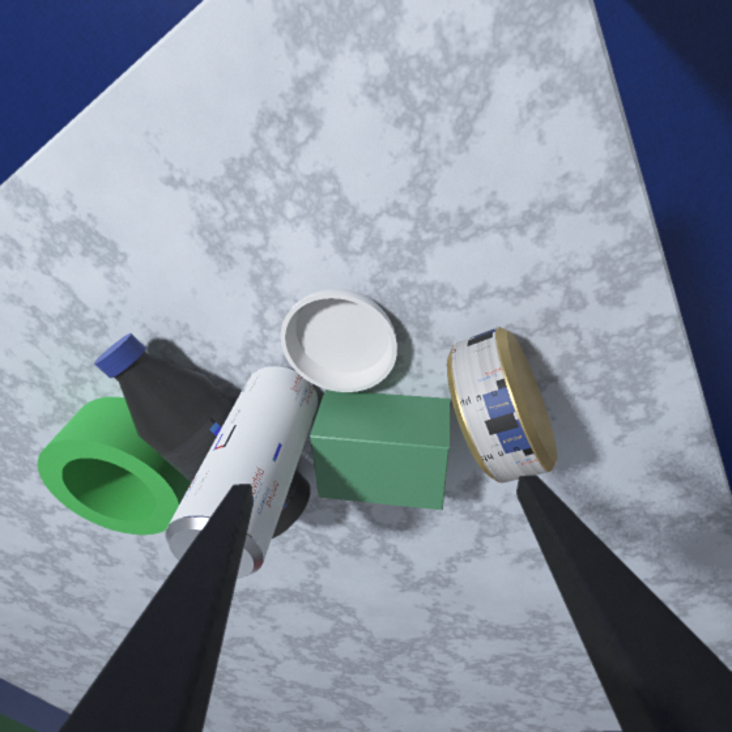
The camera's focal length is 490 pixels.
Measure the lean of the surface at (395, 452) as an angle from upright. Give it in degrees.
90
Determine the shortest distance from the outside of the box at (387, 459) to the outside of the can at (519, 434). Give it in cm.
2.3
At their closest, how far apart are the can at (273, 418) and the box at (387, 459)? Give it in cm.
0.5
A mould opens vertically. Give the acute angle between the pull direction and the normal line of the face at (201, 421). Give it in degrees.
59
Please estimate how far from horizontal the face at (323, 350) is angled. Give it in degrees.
0
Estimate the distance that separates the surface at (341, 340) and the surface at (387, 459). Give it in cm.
8.3
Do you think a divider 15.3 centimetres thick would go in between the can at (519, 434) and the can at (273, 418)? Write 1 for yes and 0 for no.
0
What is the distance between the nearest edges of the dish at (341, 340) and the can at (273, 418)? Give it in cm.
0.8
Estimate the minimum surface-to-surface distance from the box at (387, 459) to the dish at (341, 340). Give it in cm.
1.1
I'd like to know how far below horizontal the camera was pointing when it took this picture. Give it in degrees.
52
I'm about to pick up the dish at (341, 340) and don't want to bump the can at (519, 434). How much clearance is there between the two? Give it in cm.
3.4
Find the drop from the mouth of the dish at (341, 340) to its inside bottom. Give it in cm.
1.3
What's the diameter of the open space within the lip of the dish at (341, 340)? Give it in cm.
6.9
